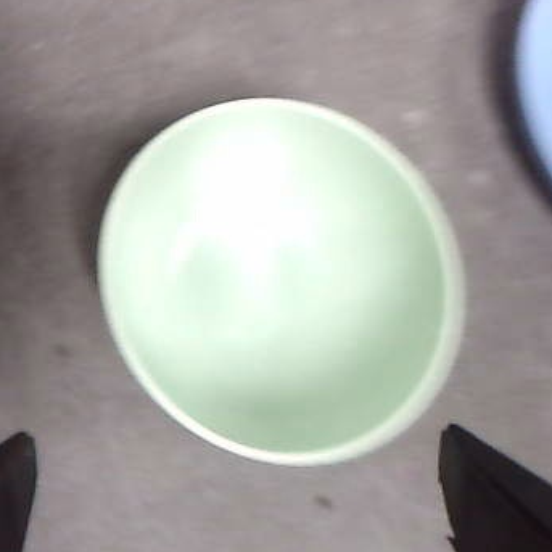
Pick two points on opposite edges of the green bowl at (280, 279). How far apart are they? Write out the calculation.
Actual size ≈ 13.8 cm
Edges: (280, 98), (280, 464)
Apparent size = 464 − 98 = 366 px
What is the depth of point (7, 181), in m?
0.305
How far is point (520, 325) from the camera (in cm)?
35.0
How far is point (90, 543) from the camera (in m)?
0.281
